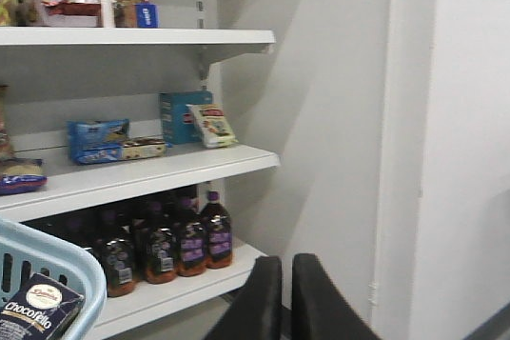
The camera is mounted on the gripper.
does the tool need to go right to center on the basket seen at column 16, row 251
No
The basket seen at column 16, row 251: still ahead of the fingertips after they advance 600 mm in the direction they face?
No
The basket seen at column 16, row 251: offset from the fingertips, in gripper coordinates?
Left by 223 mm; down by 136 mm; forward by 253 mm
